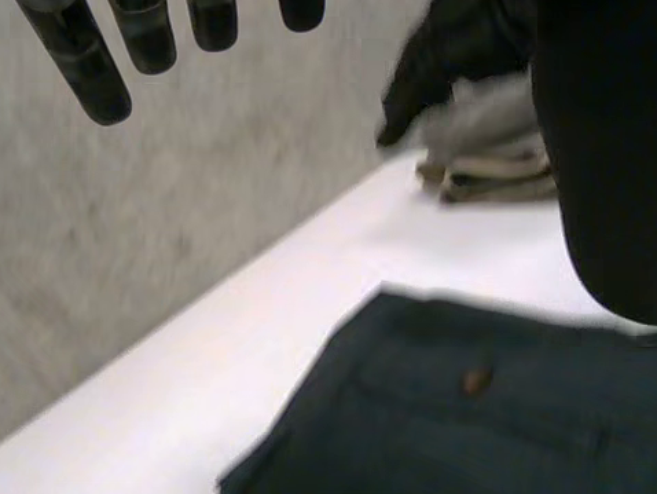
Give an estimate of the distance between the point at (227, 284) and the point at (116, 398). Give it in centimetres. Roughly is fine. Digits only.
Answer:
22
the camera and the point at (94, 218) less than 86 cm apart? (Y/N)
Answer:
Y
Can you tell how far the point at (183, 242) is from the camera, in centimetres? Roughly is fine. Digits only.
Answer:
70
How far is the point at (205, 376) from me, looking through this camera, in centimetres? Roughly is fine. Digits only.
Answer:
50
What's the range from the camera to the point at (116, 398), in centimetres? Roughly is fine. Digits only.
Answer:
54
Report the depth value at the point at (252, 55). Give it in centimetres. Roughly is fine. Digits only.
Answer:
77
